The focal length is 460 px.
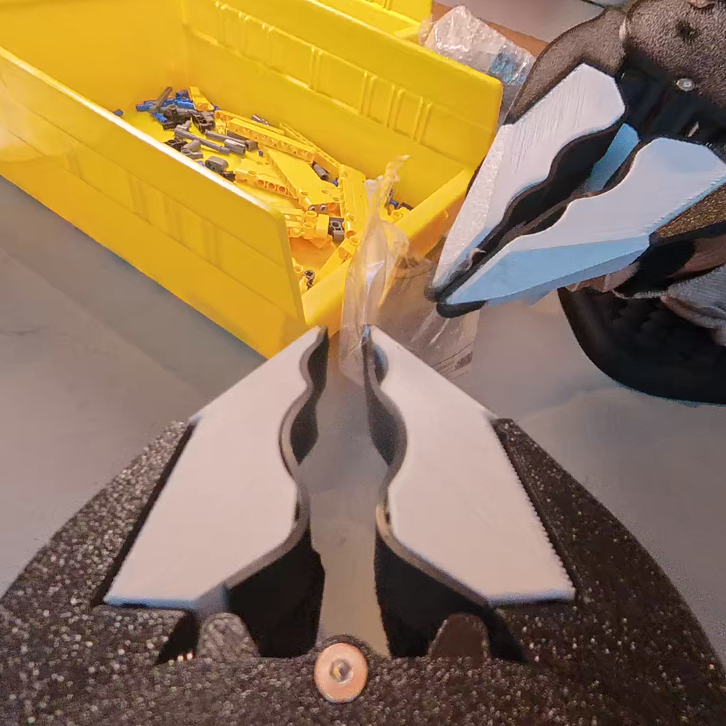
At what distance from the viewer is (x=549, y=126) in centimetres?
15.7

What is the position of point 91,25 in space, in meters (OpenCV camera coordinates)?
(-0.191, -0.236, 0.333)

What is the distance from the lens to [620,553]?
6.9cm

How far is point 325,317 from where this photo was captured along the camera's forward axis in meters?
0.214

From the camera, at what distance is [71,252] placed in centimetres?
27.6

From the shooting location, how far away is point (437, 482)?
0.082 metres

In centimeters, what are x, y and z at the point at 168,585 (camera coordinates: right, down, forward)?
(-2.7, 3.2, 6.3)

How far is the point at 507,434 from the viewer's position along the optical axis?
93 mm

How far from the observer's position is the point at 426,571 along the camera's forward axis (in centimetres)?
6.7

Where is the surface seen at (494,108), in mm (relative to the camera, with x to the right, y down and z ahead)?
(83, -158, 299)

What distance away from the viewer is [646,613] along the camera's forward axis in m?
0.061

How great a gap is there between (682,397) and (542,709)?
302 millimetres

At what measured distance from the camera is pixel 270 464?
0.084m

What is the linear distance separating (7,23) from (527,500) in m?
0.403
